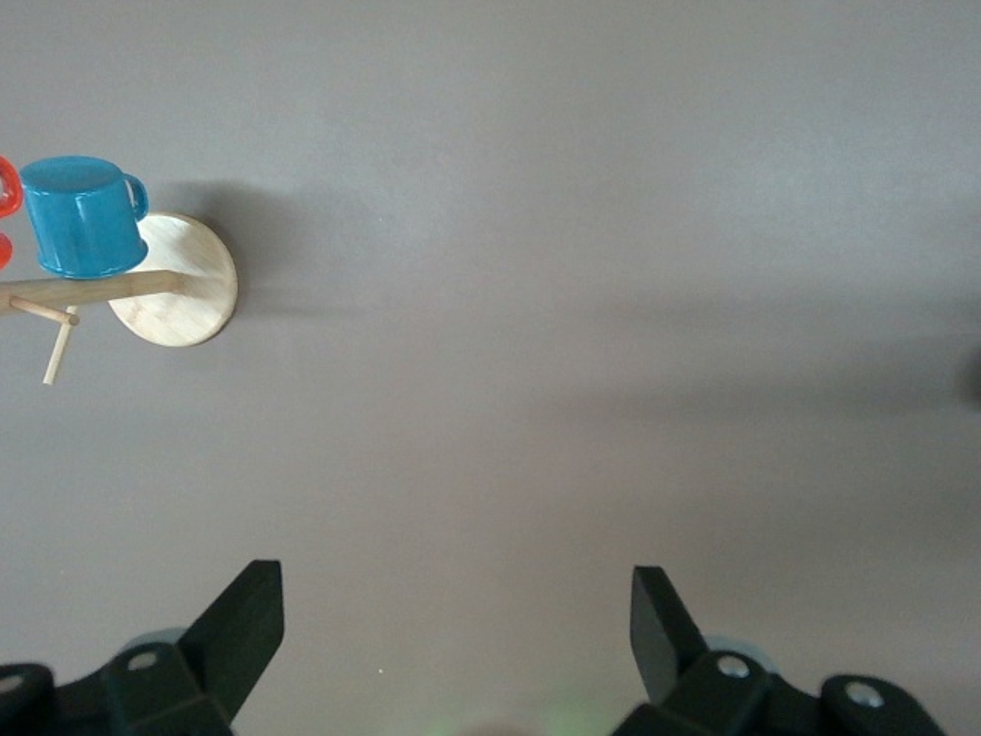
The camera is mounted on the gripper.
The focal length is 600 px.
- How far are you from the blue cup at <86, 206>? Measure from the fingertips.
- 42.3 cm
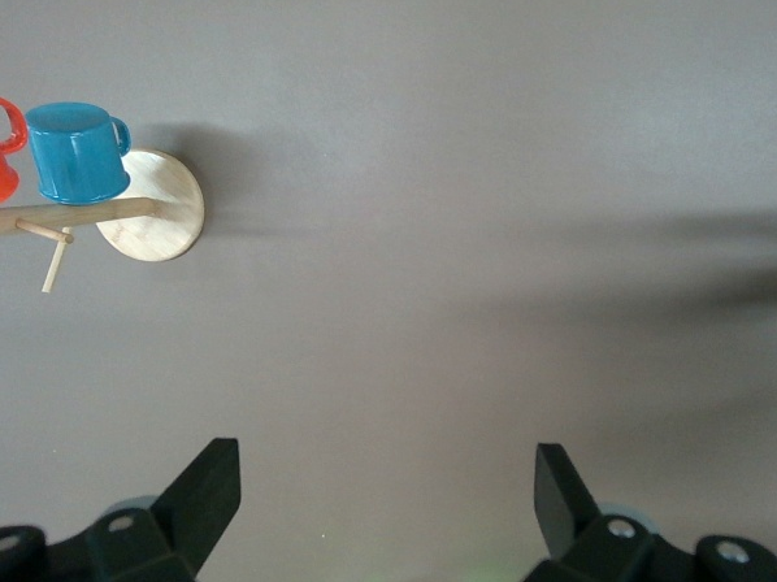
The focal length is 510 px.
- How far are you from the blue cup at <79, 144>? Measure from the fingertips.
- 42.4 cm
